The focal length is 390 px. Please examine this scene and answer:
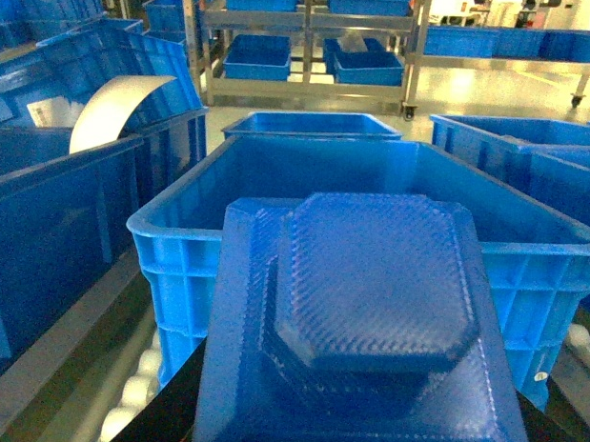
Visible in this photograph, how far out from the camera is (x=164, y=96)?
0.762 m

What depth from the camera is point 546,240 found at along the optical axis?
292mm

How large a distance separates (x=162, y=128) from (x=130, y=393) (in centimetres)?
50.8

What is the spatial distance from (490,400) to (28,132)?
0.724 metres

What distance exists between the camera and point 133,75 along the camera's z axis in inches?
24.28

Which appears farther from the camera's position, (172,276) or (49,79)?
(49,79)

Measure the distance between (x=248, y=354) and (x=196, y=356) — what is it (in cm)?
1.1

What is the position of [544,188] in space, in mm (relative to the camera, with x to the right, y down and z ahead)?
(362, -48, 551)

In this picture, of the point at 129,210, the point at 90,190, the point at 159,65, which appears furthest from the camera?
the point at 159,65

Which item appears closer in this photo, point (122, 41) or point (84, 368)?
point (84, 368)

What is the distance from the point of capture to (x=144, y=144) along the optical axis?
0.641 metres

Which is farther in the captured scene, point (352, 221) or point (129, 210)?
point (129, 210)

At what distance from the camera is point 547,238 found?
0.955ft

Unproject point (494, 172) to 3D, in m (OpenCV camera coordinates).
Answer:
(0.359, -0.087, 0.689)

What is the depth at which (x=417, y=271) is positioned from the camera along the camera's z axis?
6.4 cm

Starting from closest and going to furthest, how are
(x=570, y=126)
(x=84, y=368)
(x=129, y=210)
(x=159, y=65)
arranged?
(x=84, y=368)
(x=129, y=210)
(x=159, y=65)
(x=570, y=126)

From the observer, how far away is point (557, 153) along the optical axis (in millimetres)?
582

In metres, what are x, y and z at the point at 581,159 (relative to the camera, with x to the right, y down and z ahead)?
(0.440, -0.094, 0.584)

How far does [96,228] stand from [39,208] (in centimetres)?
11.4

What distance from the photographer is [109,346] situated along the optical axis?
0.399 meters

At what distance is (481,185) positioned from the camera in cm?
40.3

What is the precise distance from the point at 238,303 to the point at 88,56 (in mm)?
691

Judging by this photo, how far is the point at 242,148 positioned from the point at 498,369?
1.929ft
